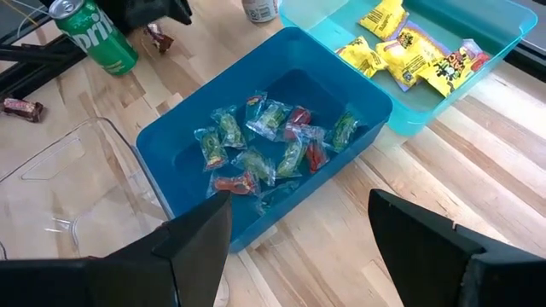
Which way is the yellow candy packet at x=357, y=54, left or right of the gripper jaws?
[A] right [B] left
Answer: [A]
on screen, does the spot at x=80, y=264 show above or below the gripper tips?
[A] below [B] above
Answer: [A]
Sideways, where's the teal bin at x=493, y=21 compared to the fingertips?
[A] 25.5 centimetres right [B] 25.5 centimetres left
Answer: [A]
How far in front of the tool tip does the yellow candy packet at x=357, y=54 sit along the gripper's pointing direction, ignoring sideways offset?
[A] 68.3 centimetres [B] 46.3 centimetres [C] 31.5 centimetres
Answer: [C]
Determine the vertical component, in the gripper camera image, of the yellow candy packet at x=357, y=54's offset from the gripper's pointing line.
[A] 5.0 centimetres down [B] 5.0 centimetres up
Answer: [B]
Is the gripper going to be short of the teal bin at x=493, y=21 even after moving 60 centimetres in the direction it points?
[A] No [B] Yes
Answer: [A]
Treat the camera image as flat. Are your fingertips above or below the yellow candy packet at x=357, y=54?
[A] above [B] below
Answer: [B]
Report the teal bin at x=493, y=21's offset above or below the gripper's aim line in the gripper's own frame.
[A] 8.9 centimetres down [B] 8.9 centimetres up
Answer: [B]
